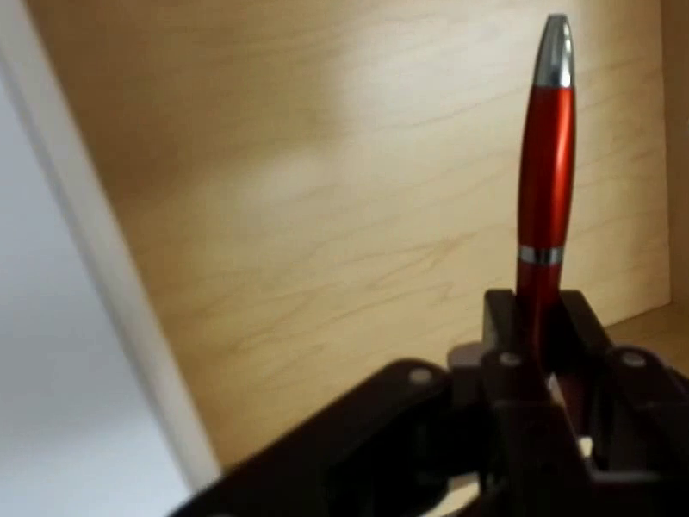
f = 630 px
point [438, 101] or the pen at [547, 166] nearer to camera
The pen at [547, 166], I think.
Please tell me the depth of point [334, 265] as seen from the camera. Use inches. Round it.
Depth: 14 inches.
Check: point [156, 155] nearer than 29 inches to camera? Yes or no?
Yes.
Which one is closer to the lens, point [96, 437] or point [395, 246], in this image?
I'd say point [96, 437].
